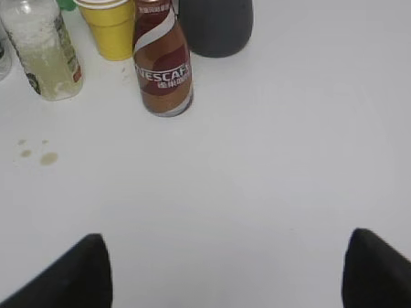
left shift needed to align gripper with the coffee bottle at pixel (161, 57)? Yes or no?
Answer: yes
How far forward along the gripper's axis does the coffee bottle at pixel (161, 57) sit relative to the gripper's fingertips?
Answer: roughly 32.7 cm
